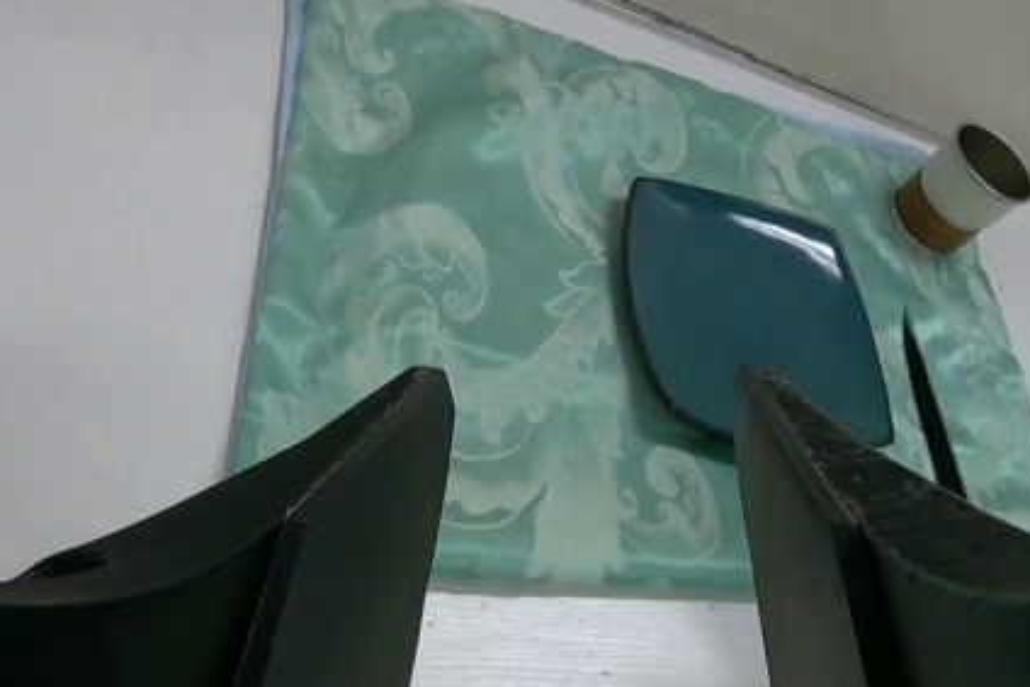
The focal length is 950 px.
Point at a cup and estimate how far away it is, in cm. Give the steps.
Position in the image: (970, 183)
Endpoints: (917, 241), (1011, 147)
Span in pixels = √((1011 - 917)² + (241 - 147)²) = 133 px
Real span ≈ 10.4 cm
Depth = focal length · real span / span in pixels = 950 · 10.4 / 133 = 74.3 cm
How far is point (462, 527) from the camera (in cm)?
43.0
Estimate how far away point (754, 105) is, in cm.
72.7
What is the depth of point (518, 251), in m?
0.545
